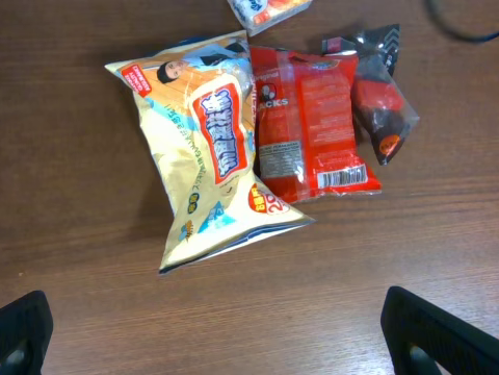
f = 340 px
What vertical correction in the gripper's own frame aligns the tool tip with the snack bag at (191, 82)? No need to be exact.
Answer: It's 3 centimetres up.
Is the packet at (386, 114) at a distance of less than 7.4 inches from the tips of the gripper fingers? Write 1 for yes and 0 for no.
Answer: 0
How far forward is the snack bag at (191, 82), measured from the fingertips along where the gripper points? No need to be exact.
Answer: Close to 22 centimetres.
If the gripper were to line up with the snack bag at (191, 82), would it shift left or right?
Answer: Confirmed: left.
